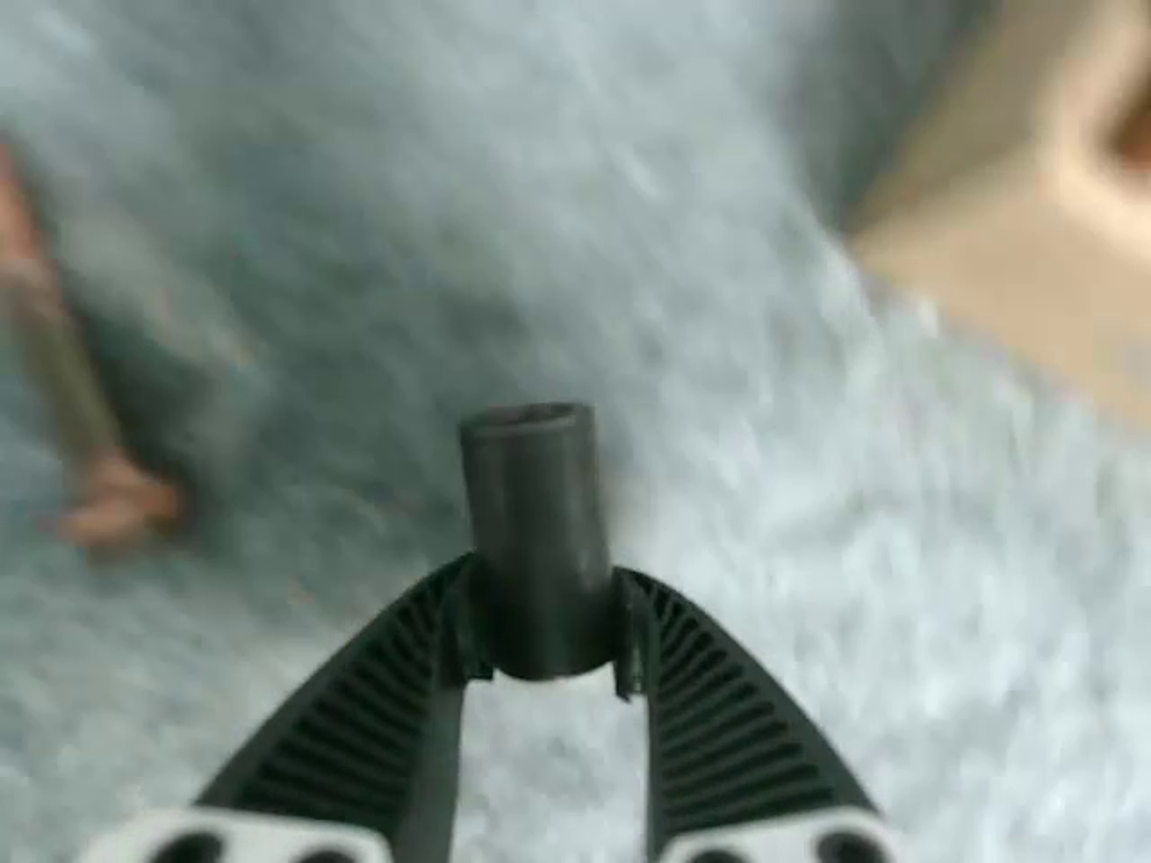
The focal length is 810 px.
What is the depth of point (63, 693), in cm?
12.9
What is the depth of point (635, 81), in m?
0.136
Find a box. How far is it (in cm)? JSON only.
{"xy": [1009, 214], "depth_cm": 9.5}
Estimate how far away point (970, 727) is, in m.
0.137
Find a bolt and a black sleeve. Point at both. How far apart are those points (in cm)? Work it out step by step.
Bolt: at (71, 423), depth ≈ 12.6 cm
Black sleeve: at (531, 524), depth ≈ 10.4 cm
Offset in the image plane ≈ 7.4 cm
Depth offset = 12.6 − 10.4 = 2.2 cm
Total distance = √(offset in the image plane² + depth offset²) = √(7.4² + 2.2²) = 7.7 cm
